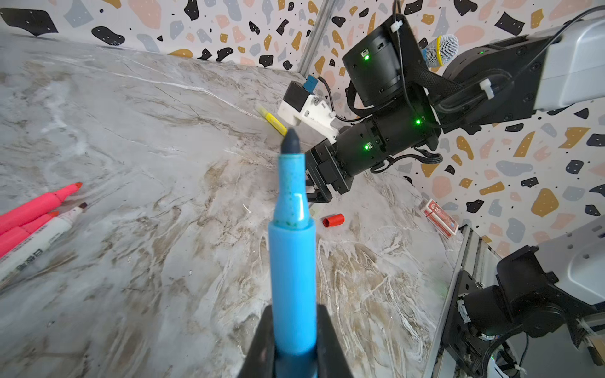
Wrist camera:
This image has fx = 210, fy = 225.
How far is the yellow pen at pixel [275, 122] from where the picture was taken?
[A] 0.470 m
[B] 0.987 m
[A]
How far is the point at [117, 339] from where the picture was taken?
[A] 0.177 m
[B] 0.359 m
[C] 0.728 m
[A]
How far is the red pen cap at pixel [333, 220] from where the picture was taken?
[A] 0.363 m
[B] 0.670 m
[A]
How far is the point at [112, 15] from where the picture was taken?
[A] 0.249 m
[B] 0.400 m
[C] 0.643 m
[B]
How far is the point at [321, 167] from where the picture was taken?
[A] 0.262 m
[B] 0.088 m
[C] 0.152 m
[A]
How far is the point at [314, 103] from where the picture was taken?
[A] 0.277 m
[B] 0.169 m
[A]
